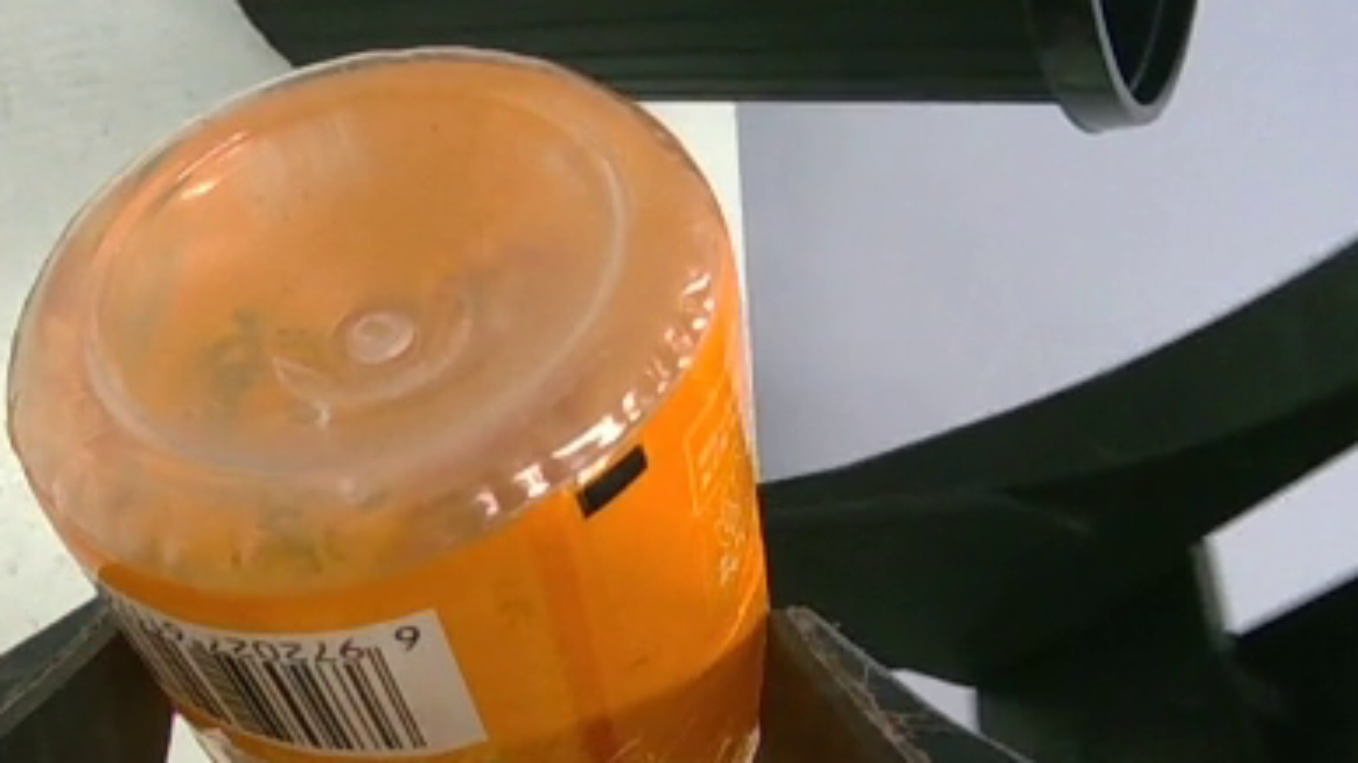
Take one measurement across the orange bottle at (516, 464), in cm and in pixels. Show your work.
Physical size ~ 5.8 cm
Endpoints: (172, 698), (740, 313)
Size in pixels = sqrt((740 - 172)**2 + (698 - 313)**2) = 686 px
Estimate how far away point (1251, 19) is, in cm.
67.2
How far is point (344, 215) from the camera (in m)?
0.12
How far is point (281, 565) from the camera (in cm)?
9.9
